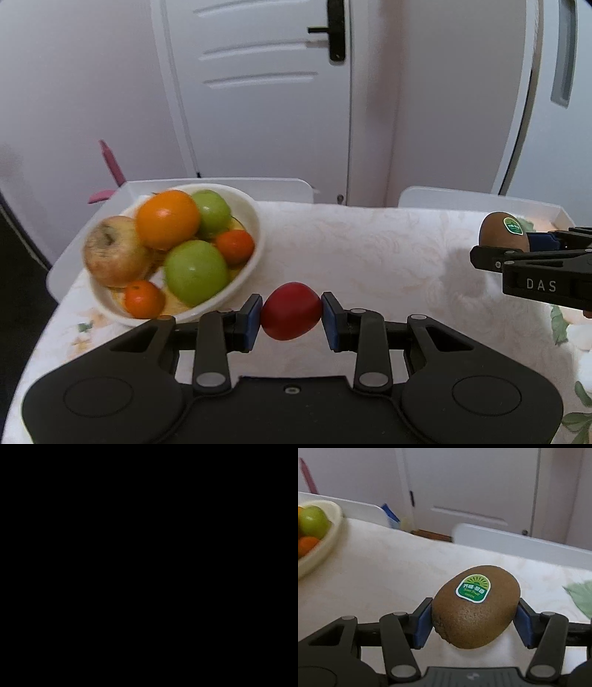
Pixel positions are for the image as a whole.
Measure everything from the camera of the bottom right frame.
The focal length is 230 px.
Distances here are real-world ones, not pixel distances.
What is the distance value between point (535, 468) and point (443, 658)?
1.034m

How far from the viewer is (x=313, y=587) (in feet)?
0.873

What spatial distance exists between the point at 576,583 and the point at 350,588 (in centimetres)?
24.8

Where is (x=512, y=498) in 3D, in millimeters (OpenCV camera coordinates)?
(342, -352, 1144)

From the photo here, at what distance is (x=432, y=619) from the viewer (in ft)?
0.422

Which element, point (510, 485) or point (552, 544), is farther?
point (510, 485)

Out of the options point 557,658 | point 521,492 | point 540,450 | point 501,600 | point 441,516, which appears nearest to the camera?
point 557,658

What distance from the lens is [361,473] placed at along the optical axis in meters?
1.118

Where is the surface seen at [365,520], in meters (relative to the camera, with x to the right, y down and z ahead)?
(-0.123, -0.069, 0.347)

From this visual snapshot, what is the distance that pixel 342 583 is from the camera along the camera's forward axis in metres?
0.267

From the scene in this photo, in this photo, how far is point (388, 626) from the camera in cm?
9.0

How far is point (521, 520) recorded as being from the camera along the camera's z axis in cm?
121.0

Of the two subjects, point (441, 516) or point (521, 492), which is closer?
point (521, 492)

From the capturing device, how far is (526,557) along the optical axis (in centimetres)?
24.9

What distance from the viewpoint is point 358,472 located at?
1093mm

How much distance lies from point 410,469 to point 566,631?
1.410 meters

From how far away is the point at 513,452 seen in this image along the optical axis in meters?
0.972

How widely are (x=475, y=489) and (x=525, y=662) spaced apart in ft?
3.796

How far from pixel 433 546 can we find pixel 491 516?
106.2 cm

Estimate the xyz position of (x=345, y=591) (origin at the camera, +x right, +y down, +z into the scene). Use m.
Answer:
(-0.116, 0.029, 0.256)

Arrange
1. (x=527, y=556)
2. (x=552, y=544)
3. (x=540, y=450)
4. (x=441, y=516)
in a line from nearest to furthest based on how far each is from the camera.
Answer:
(x=552, y=544) → (x=527, y=556) → (x=540, y=450) → (x=441, y=516)

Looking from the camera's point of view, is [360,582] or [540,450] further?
[540,450]

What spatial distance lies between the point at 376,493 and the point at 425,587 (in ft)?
3.822
